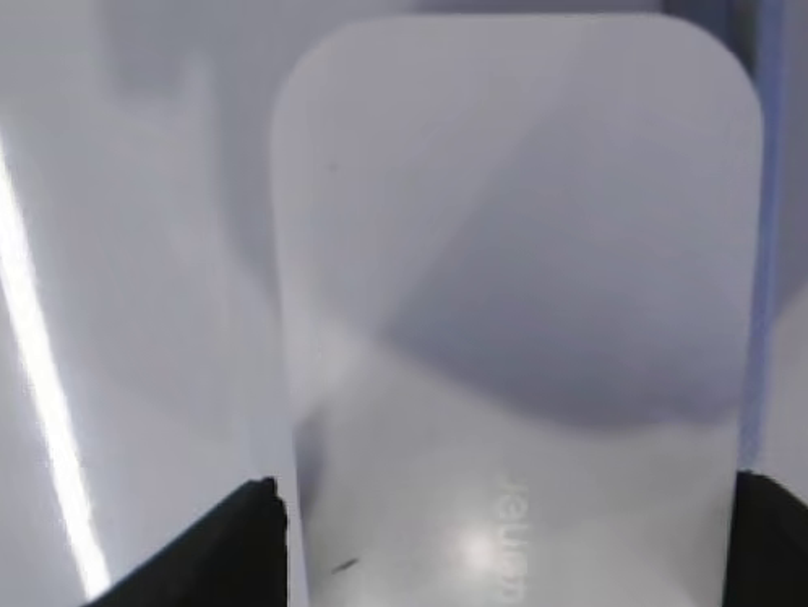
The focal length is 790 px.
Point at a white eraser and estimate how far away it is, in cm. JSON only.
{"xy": [513, 356], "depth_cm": 10.4}
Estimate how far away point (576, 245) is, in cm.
10.0
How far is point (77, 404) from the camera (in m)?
0.148
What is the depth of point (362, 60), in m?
0.096
